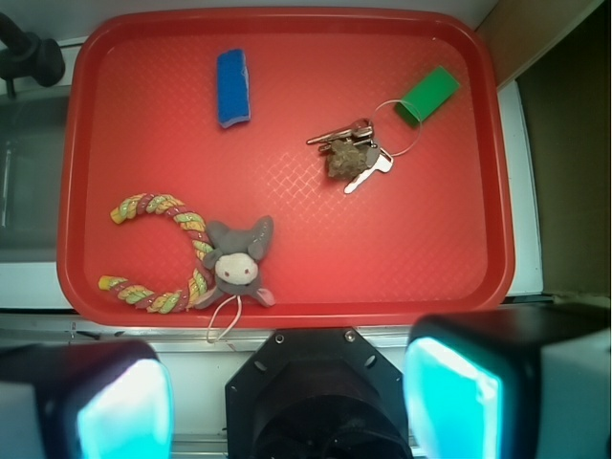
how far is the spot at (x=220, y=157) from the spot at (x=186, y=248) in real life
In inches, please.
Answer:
Close to 3.5 inches.
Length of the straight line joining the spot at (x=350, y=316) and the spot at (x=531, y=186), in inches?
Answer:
About 9.5 inches.
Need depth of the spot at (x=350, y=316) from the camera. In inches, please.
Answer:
That's 10.5 inches.
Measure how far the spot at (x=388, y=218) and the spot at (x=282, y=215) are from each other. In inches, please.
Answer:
Straight line: 3.9 inches.
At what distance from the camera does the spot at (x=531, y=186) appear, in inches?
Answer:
Roughly 12.5 inches.
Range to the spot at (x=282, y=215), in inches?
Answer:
I'd say 11.4 inches.
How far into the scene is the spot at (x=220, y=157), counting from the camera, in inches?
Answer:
I'd say 11.5 inches.
